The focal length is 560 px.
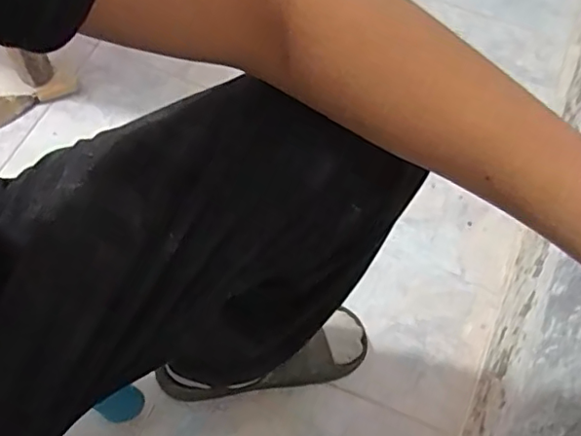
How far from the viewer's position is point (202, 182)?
377 mm

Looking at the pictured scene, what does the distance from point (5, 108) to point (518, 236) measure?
88.9 cm

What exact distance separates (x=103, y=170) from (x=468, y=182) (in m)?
0.237

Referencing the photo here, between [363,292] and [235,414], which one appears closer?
[235,414]

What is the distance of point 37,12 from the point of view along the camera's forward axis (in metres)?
0.262

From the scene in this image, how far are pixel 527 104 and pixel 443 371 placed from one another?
0.583m

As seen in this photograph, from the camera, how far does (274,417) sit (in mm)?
742

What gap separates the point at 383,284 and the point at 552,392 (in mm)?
329

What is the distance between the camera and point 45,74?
3.196 ft

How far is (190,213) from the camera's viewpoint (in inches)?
14.69

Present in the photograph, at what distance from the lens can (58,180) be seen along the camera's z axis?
40.0 cm

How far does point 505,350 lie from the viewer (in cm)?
75.0

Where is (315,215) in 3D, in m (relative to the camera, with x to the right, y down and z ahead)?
(0.017, -0.001, 0.379)

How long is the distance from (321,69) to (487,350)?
637mm

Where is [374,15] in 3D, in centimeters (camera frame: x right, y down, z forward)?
(4.4, -10.7, 30.4)

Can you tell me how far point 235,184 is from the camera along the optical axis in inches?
14.95

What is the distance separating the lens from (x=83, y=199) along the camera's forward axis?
37.8cm

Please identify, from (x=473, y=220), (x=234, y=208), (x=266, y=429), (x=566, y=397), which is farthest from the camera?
(x=473, y=220)

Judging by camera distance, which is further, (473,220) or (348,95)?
(473,220)

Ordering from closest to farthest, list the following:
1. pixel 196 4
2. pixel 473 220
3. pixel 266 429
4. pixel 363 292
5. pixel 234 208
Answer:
pixel 196 4 < pixel 234 208 < pixel 266 429 < pixel 363 292 < pixel 473 220

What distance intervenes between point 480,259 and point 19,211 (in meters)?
0.702

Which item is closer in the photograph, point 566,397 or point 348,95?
point 348,95

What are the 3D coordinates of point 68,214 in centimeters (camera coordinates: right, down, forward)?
(-15.2, -0.2, 37.8)
